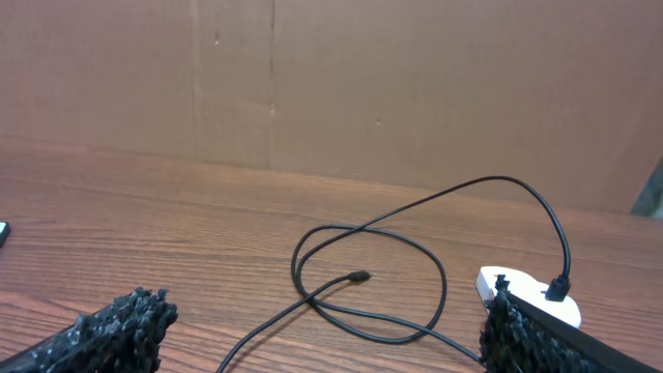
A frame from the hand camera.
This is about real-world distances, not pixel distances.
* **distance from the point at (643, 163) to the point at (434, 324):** 20.3 inches.
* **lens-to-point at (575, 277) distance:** 16.4 inches.
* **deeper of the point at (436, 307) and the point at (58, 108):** The point at (58, 108).
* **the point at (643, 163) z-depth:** 22.1 inches.
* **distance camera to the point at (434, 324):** 13.0 inches.
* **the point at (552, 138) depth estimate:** 22.2 inches.
